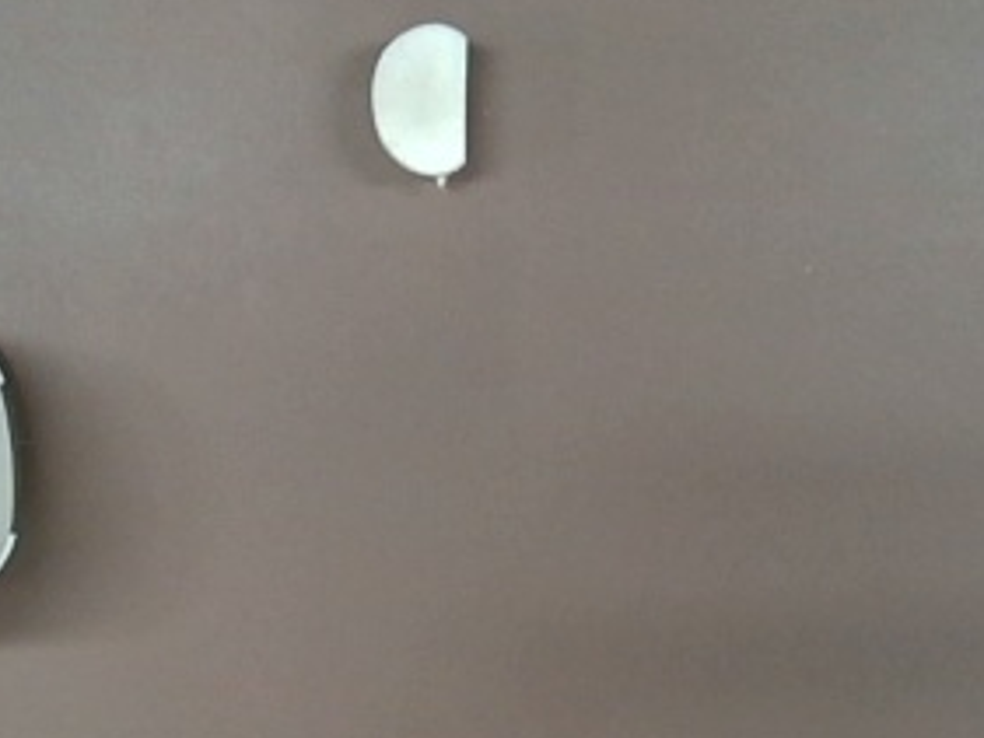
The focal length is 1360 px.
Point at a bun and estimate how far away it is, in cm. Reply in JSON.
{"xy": [421, 103], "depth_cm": 58.7}
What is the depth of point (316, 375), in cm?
63.2
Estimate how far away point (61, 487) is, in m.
0.64
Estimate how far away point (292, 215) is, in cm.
62.1
